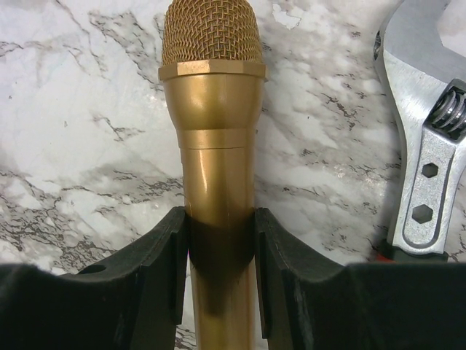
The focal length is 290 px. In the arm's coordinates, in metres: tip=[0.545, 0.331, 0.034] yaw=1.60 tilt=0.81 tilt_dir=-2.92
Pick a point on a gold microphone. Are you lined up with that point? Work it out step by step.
Gold microphone: pixel (217, 183)
Going straight down, the gripper lands at: (223, 214)
Gap right in the image ≈ 0.004 m
Gap up in the image ≈ 0.019 m
Image right, in the arm's axes = (cos(yaw), sin(yaw)) = (cos(1.60), sin(1.60)) = (-0.029, 1.000)
Image up, in the arm's axes = (-sin(yaw), cos(yaw)) = (-1.000, -0.029)
Move = gap right × image right + gap up × image up = 0.004 × (-0.029, 1.000) + 0.019 × (-1.000, -0.029) = (-0.019, 0.003) m
Goal = tip + move = (0.545, 0.331) + (-0.019, 0.003) = (0.526, 0.334) m
Length of the move = √((-0.019)² + 0.003²) = 0.019 m
Lined up (within 0.02 m)? 0.019 < 0.02, so yes
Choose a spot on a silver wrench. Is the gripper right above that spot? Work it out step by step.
Silver wrench: pixel (426, 146)
Going straight down, the gripper lands at: (223, 214)
Gap right in the image ≈ 0.096 m
Gap up in the image ≈ 0.033 m
Image right, in the arm's axes = (cos(yaw), sin(yaw)) = (cos(1.60), sin(1.60)) = (-0.029, 1.000)
Image up, in the arm's axes = (-sin(yaw), cos(yaw)) = (-1.000, -0.029)
Move = gap right × image right + gap up × image up = 0.096 × (-0.029, 1.000) + 0.033 × (-1.000, -0.029) = (-0.036, 0.095) m
Goal = tip + move = (0.545, 0.331) + (-0.036, 0.095) = (0.509, 0.426) m
Length of the move = √((-0.036)² + 0.095²) = 0.102 m
Lined up (within 0.02 m)? 0.102 ≥ 0.02, so no
